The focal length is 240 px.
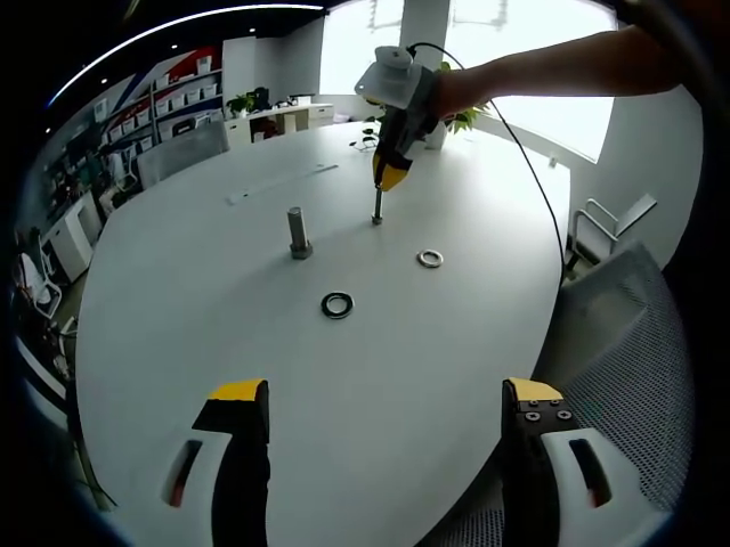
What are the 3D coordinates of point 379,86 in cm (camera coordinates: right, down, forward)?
(0.0, -20.5, 19.6)

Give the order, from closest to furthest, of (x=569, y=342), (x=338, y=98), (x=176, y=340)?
(x=176, y=340) → (x=569, y=342) → (x=338, y=98)

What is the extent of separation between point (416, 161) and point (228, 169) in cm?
58.0

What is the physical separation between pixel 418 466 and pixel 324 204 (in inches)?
16.02

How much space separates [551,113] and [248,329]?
2.576 m

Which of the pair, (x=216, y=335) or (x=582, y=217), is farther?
(x=582, y=217)

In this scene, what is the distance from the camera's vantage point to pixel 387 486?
5.15 inches

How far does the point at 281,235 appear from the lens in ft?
1.112

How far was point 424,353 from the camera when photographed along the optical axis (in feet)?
0.716

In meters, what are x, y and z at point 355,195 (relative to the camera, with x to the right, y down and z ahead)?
(-0.045, -0.161, 0.443)

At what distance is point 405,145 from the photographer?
260mm

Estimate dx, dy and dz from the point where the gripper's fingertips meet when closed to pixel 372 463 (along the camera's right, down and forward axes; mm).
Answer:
(-8, 81, 29)

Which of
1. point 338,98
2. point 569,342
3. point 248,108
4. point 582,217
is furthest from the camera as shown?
point 338,98

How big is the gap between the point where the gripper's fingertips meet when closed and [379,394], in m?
0.081

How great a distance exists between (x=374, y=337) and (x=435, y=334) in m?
0.061

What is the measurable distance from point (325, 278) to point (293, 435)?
0.178 meters

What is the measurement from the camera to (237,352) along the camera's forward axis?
0.656 ft

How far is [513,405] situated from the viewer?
0.082 metres

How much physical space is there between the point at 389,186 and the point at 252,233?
0.223 m

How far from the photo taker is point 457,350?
0.727ft

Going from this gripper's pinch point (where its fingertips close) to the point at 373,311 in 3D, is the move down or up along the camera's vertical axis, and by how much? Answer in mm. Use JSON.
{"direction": "up", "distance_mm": 25}

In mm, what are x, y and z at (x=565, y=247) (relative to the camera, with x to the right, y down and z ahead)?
(384, -65, 387)

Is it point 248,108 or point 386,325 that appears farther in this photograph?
point 248,108

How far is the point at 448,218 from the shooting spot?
1.328 ft

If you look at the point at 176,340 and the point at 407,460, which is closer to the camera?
the point at 407,460

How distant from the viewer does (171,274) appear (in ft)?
0.870

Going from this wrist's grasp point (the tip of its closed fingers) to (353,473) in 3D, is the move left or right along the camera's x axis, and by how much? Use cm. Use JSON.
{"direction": "left", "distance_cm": 2.3}
